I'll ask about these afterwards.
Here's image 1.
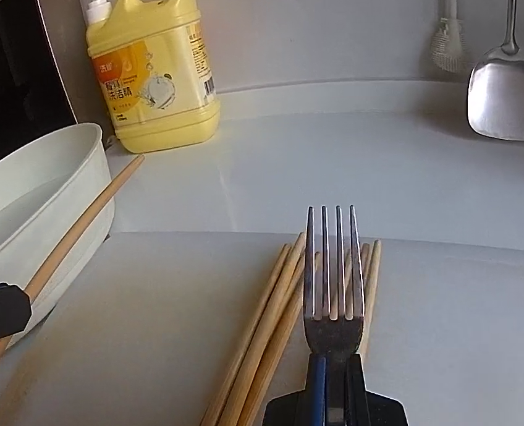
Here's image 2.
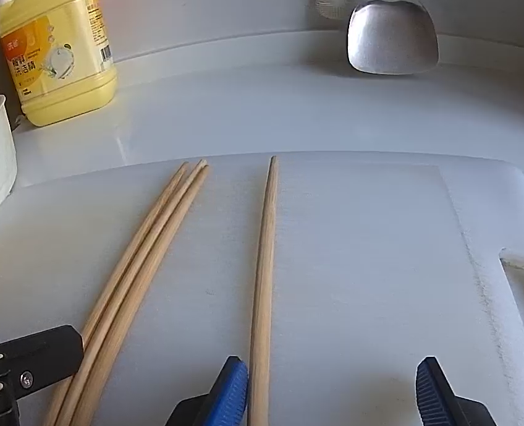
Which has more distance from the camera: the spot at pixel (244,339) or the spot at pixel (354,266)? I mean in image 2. The spot at pixel (354,266)
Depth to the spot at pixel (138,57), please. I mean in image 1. Roughly 15.2 inches
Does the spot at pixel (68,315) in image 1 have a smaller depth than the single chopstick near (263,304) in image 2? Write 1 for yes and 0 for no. 0
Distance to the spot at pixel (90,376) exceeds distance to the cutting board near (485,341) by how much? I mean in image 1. Roughly 1.5 inches
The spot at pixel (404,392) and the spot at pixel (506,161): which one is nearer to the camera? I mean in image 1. The spot at pixel (404,392)
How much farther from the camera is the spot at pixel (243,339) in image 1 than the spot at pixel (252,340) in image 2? 1.8 inches
